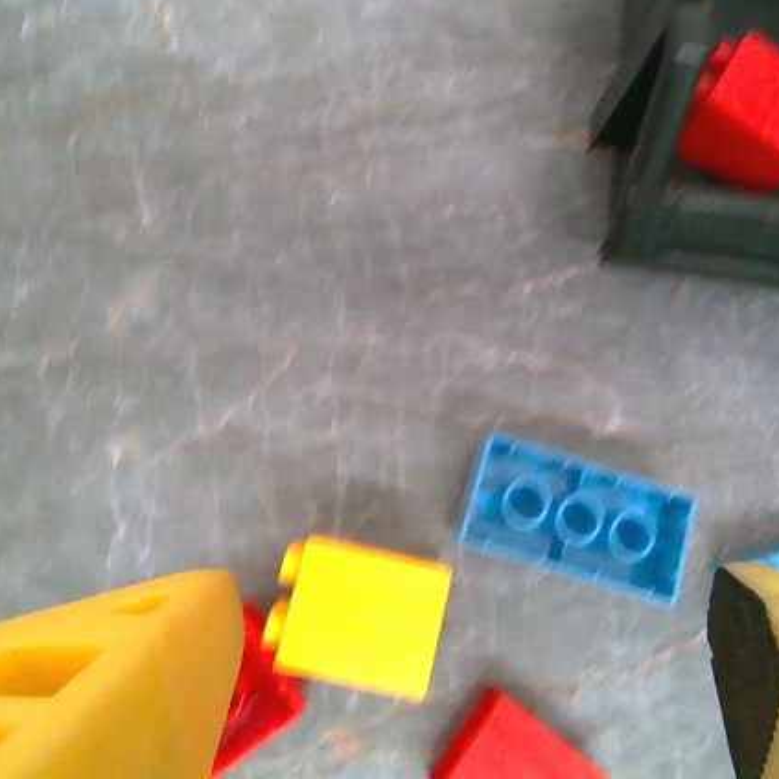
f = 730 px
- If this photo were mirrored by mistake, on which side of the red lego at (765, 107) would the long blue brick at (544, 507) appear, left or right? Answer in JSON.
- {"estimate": "right"}
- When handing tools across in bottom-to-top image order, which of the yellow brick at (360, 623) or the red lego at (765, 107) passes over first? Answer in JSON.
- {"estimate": "the yellow brick"}
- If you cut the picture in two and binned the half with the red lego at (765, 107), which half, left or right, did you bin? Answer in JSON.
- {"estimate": "right"}
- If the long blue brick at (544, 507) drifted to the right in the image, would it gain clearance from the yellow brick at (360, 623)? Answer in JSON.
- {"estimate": "yes"}
